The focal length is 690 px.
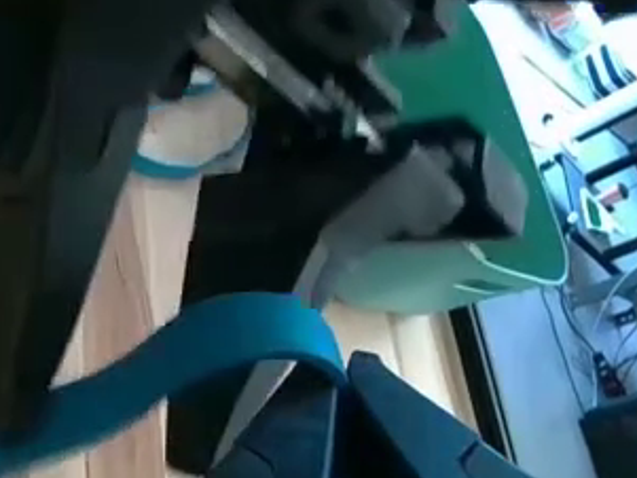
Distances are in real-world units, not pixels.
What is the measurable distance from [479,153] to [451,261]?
0.27 m

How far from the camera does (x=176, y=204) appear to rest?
421 millimetres

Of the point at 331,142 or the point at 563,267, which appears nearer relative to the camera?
the point at 331,142

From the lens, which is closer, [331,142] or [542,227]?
[331,142]

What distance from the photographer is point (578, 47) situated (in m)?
5.12

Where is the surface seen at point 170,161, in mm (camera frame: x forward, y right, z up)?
(432, -94, 49)

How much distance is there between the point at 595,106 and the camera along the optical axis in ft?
13.39

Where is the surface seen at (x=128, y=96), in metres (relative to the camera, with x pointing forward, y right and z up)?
(0.098, -0.027, 0.020)

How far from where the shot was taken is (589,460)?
2.82 metres

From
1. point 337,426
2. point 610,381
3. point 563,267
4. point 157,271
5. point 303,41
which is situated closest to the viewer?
point 337,426

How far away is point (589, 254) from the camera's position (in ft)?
11.73

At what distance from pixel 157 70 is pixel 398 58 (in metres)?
0.58

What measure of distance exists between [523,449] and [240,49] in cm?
256.4

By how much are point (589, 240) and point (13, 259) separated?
3.71m

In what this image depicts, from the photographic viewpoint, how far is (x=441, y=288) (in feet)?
1.56

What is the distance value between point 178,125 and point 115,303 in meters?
0.15

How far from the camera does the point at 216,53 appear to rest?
13.3 centimetres

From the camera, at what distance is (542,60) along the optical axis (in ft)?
14.66

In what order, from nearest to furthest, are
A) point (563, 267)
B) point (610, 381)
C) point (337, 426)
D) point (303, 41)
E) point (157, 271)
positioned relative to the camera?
point (337, 426) → point (303, 41) → point (157, 271) → point (563, 267) → point (610, 381)

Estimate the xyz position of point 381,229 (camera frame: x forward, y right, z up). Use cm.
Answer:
(14.2, 1.3, 0.2)

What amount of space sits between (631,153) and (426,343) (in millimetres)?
3709

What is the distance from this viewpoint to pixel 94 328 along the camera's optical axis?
340 mm
